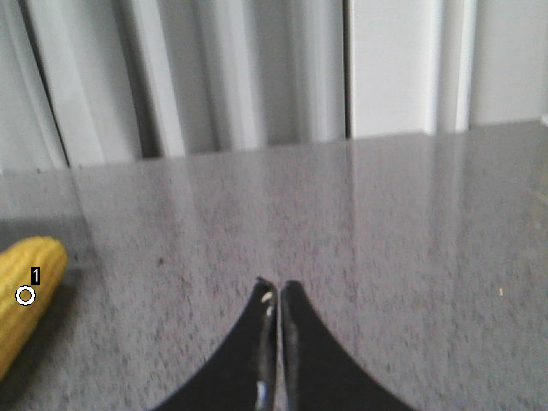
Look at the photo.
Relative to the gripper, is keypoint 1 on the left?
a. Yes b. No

a.

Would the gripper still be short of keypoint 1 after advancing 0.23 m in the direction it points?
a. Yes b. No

b.

